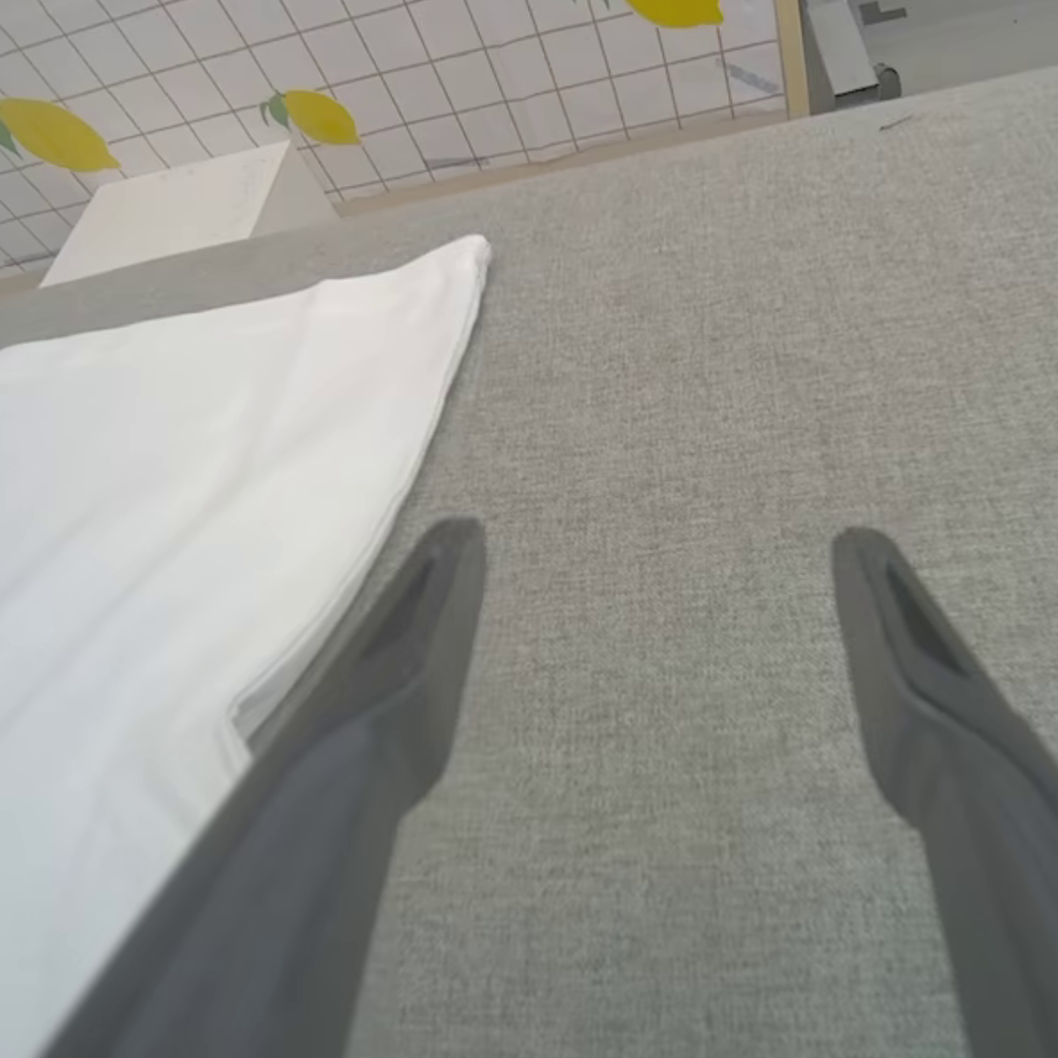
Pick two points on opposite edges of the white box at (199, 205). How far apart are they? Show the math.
Physical size ≈ 23.9 cm
Edges: (70, 235), (317, 178)
Size in the image = √((317 − 70)² + (235 − 178)²) = 253 px
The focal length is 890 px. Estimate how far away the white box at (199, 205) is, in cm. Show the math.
Depth = focal length × physical size / size in the image = 890 × 23.9 / 253 = 84.1 cm
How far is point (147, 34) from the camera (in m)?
0.75
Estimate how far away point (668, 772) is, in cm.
16.3
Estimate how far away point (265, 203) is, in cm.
78.1
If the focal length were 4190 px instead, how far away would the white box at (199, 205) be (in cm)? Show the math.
Depth = focal length × physical size / size in the image = 4190 × 23.9 / 253 = 395.8 cm
